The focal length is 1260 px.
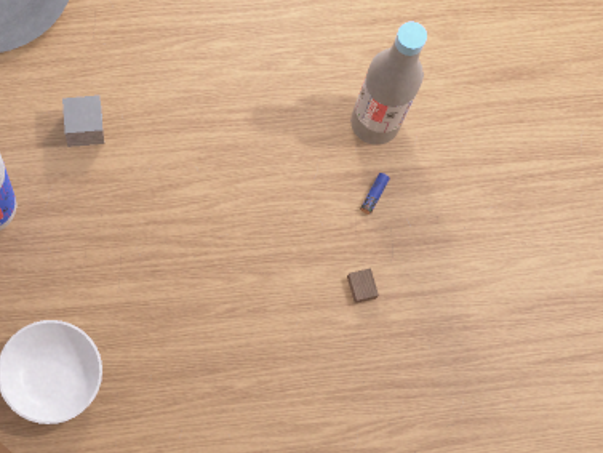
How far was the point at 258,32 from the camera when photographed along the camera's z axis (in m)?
1.543

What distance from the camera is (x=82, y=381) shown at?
1.385 m

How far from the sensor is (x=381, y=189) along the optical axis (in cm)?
148.4

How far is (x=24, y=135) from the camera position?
147.2cm
